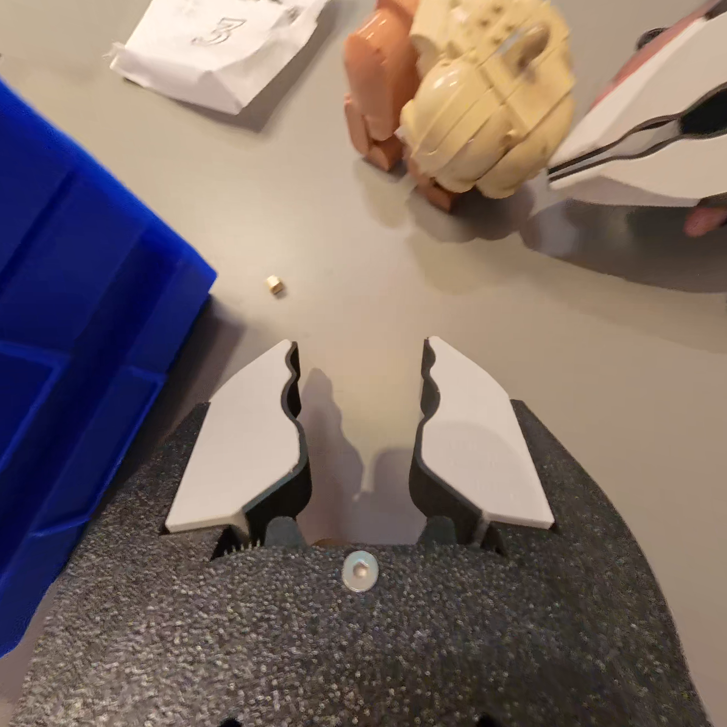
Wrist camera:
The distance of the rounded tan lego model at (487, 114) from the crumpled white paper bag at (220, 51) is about 20.0 centimetres.
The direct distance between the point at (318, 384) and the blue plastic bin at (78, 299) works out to 10.9 centimetres.
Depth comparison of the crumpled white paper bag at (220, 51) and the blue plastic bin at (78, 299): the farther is the crumpled white paper bag.
